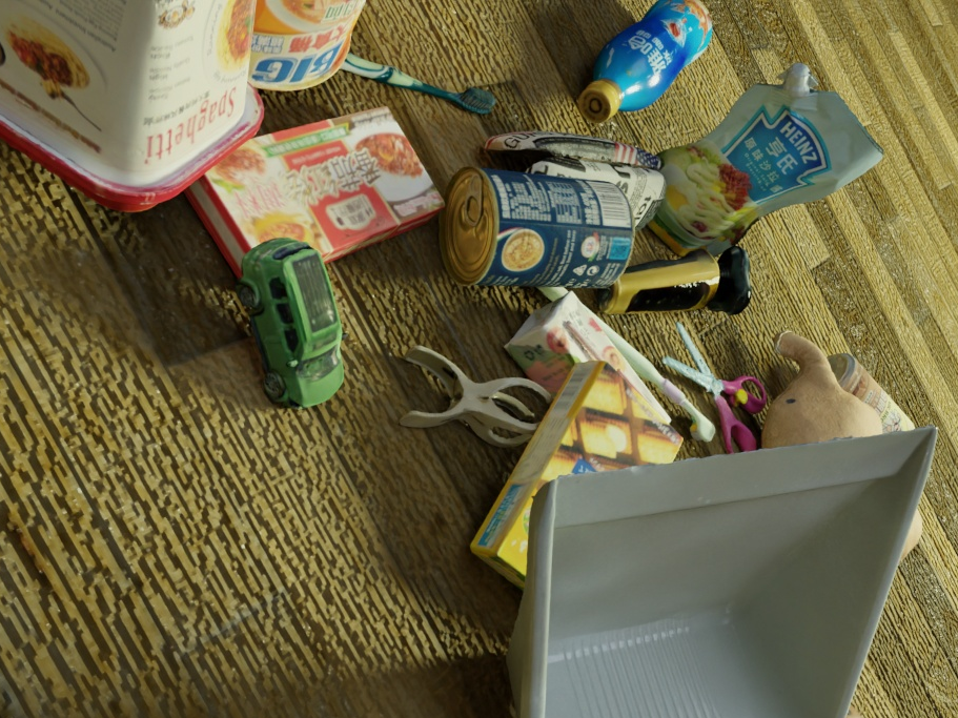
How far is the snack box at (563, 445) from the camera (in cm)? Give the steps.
Opposite edges: (640, 391), (496, 571)
Real span ≈ 14.2 cm
Apparent span = √((640 − 496)² + (571 − 391)²) = 231 px
Focal length ≈ 960 px
Distance = focal length × real span / apparent span = 960 × 14.2 / 231 = 59.0 cm
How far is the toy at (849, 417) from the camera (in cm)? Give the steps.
Opposite edges: (781, 333), (900, 561)
Real span ≈ 21.8 cm
Apparent span = √((900 − 781)² + (561 − 333)²) = 257 px
Distance = focal length × real span / apparent span = 960 × 21.8 / 257 = 81.4 cm
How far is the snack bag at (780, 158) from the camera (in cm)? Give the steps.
Opposite edges: (650, 228), (846, 104)
Real span ≈ 18.6 cm
Apparent span = √((846 − 650)² + (228 − 104)²) = 232 px
Distance = focal length × real span / apparent span = 960 × 18.6 / 232 = 77.0 cm
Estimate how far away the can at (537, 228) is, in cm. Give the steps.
Opposite edges: (439, 223), (633, 240)
Real span ≈ 12.9 cm
Apparent span = √((633 − 439)² + (240 − 223)²) = 195 px
Distance = focal length × real span / apparent span = 960 × 12.9 / 195 = 63.5 cm
